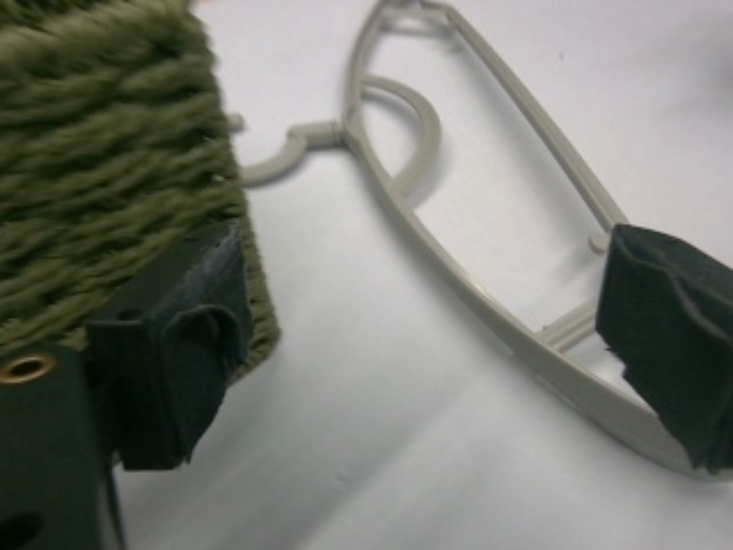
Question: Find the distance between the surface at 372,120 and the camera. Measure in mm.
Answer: around 292 mm

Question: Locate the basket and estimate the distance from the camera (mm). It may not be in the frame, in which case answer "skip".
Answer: 56,195, 97 mm

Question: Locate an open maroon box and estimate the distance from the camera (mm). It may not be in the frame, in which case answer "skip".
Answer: skip

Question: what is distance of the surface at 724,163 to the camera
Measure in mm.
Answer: around 272 mm

